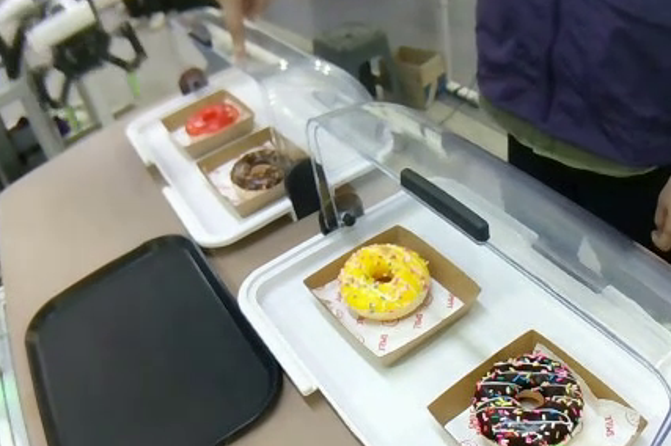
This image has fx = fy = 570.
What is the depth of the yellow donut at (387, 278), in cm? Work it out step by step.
Actual size ≈ 9.1 cm
Opposite edges: (340, 282), (429, 282)
Apparent size = 429 - 340 = 89 px
Depth = focal length * actual size / apparent size = 570 * 9.1 / 89 = 58.3 cm
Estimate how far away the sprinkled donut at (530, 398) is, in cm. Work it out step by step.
Actual size ≈ 9.1 cm
Opposite edges: (476, 419), (580, 388)
Apparent size = sqrt((580 - 476)^2 + (419 - 388)^2) = 109 px
Depth = focal length * actual size / apparent size = 570 * 9.1 / 109 = 47.6 cm
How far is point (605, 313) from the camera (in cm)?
34.1
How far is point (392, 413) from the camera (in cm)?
50.4
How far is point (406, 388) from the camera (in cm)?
52.0
